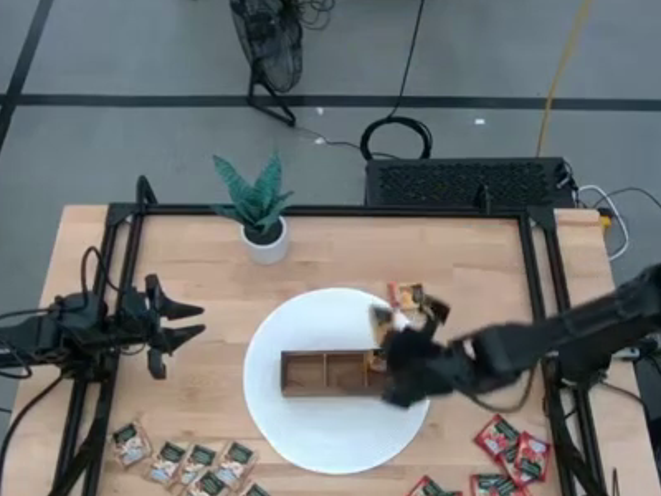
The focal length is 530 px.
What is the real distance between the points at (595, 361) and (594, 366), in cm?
1.3
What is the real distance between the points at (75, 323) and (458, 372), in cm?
55.6
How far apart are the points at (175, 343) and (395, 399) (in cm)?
37.8
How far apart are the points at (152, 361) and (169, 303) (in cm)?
11.1
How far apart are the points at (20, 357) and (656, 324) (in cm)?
98.0
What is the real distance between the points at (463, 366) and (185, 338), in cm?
45.9
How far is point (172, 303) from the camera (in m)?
0.901
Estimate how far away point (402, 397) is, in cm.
81.9
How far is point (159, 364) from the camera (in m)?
0.827
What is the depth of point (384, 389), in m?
0.808
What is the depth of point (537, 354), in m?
0.668
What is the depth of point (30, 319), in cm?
86.1
